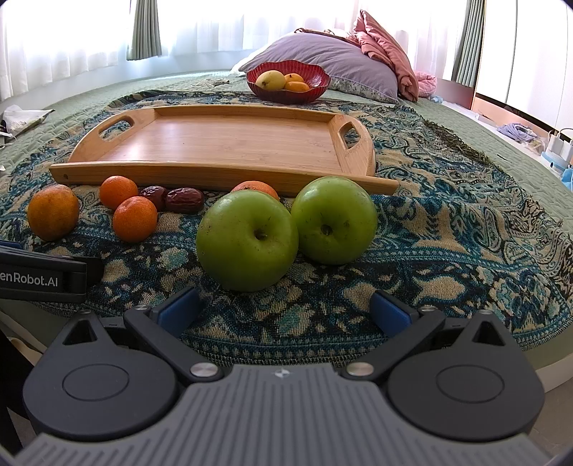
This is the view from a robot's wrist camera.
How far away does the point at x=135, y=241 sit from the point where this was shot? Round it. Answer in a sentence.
From the viewpoint of this photo, the point at x=135, y=241 is 0.17 m away.
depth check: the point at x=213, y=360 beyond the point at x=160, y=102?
No.
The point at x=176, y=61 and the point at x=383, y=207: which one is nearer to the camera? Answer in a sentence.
When the point at x=176, y=61 and the point at x=383, y=207 are compared by distance to the camera, the closer is the point at x=383, y=207.
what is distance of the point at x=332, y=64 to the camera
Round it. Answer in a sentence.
The estimated depth of the point at x=332, y=64 from the camera is 0.87 m.
